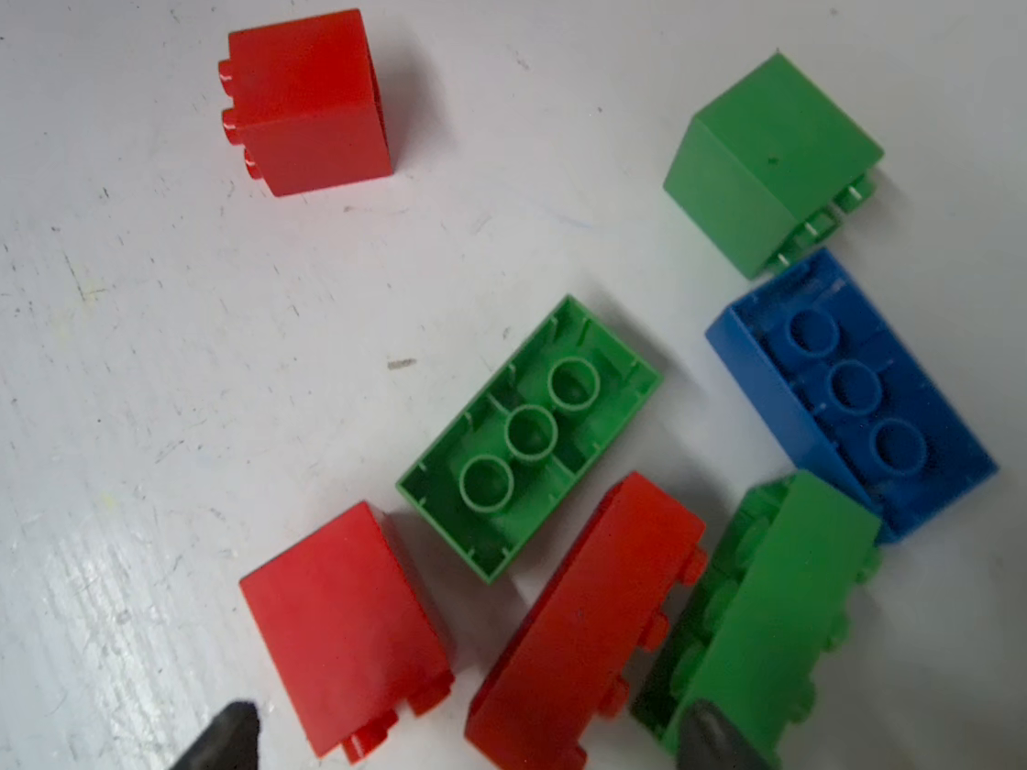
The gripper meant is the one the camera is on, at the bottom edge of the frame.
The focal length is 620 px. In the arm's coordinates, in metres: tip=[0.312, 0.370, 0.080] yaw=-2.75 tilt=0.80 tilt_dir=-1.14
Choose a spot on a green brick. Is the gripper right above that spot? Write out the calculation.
Green brick: at (514, 451)
Where the gripper would land: (480, 702)
Gap right in the picture ≈ 0.008 m
Gap up in the picture ≈ 0.052 m
Picture right, in the arm's axes = (cos(yaw), sin(yaw)) = (cos(-2.75), sin(-2.75)) = (-0.924, -0.382)
Picture up, in the arm's axes = (-sin(yaw), cos(yaw)) = (0.382, -0.924)
Move = gap right * picture right + gap up * picture up = 0.008 * (-0.924, -0.382) + 0.052 * (0.382, -0.924) = (0.012, -0.051) m
New position = tip + move = (0.312, 0.370) + (0.012, -0.051) = (0.324, 0.319) m
Distance to move = sqrt(0.012^2 + (-0.051)^2) = 0.052 m
Lined up (within 0.02 m)? 0.052 >= 0.02, so no
